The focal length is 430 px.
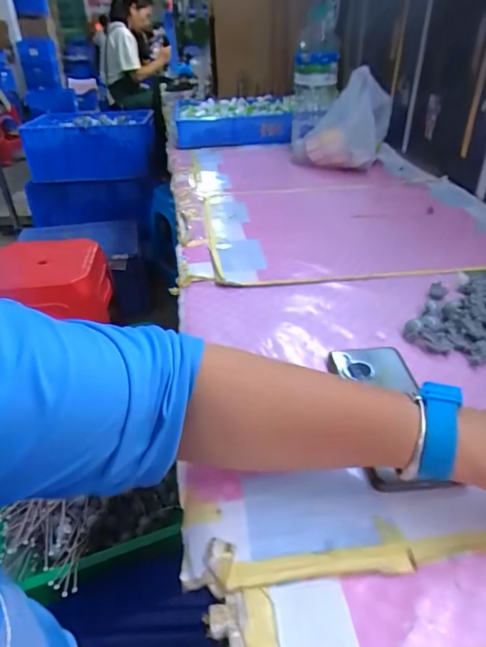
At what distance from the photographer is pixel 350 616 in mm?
273

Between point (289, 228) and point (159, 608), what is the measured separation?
65.8cm

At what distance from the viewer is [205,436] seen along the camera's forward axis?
0.309 metres

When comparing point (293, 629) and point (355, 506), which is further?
point (355, 506)

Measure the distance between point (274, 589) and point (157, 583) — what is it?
475 millimetres

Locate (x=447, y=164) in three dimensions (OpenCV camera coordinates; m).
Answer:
(0.453, -0.352, 0.960)

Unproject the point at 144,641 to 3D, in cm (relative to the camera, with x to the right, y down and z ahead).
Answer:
(-14.5, 46.6, 63.5)

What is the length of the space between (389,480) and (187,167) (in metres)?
0.901

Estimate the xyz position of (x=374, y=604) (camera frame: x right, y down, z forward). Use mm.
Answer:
(84, 180, 277)

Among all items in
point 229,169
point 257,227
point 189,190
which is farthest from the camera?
point 229,169

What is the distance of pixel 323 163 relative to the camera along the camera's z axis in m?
1.048

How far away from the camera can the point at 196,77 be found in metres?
2.031

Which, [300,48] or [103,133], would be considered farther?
[103,133]

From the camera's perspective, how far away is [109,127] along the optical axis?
70.48 inches

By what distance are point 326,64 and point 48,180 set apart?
4.472ft

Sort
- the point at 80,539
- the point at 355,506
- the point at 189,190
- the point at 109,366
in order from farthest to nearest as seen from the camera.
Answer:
the point at 189,190 → the point at 80,539 → the point at 355,506 → the point at 109,366

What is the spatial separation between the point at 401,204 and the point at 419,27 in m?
0.460

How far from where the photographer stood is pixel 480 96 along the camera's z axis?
0.813 metres

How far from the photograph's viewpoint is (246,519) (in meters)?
0.330

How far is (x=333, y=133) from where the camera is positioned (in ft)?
3.286

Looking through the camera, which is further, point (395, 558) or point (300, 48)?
point (300, 48)

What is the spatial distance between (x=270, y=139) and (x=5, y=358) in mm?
1176

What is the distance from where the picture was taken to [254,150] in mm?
1197
